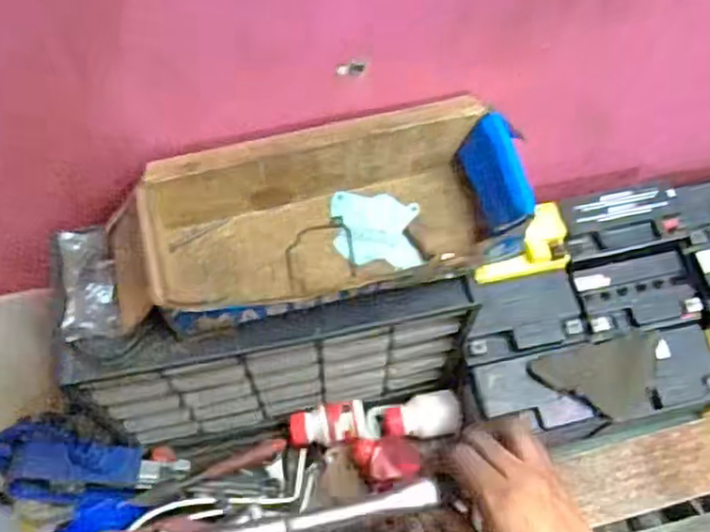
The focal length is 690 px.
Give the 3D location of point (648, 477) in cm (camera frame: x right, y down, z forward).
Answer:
(27.7, 19.9, 64.7)

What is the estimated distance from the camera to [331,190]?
1.674ft

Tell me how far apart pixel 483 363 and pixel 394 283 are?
0.170 m

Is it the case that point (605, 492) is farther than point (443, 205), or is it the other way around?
point (605, 492)

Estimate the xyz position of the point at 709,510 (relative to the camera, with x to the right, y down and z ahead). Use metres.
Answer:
(0.336, 0.232, 0.649)

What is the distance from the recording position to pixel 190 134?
0.502 m

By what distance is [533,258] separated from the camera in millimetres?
612

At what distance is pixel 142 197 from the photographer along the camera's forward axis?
0.459m

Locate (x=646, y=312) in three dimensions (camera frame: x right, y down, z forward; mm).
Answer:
(260, 41, 614)

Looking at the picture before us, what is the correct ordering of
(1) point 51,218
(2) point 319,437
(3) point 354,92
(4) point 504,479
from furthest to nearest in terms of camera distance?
(2) point 319,437 > (1) point 51,218 > (3) point 354,92 > (4) point 504,479

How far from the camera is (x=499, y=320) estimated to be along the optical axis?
1.971 ft

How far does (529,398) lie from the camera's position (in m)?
0.575

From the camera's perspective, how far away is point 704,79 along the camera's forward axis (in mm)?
594

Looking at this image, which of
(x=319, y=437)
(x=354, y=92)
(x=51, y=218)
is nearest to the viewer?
(x=354, y=92)

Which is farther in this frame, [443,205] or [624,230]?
[624,230]

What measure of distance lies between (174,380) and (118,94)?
203 mm

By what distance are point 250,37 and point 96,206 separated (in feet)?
0.675

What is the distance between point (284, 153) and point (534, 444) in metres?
0.268

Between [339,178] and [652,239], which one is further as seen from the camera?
[652,239]

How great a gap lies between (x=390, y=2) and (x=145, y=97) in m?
0.174

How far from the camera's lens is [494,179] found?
48.5 centimetres

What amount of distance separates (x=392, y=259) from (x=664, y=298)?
279mm

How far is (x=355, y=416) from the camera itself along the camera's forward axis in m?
0.627
